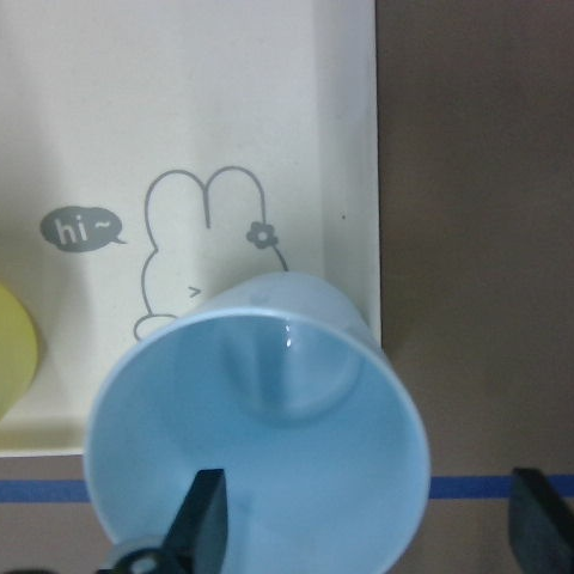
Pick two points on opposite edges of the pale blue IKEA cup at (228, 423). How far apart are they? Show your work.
Actual span ≈ 7.4 cm
Opposite edges: (89, 423), (421, 423)
Apparent span = 421 - 89 = 332 px
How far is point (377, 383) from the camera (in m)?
0.183
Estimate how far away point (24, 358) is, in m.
0.189
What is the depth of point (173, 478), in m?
0.148
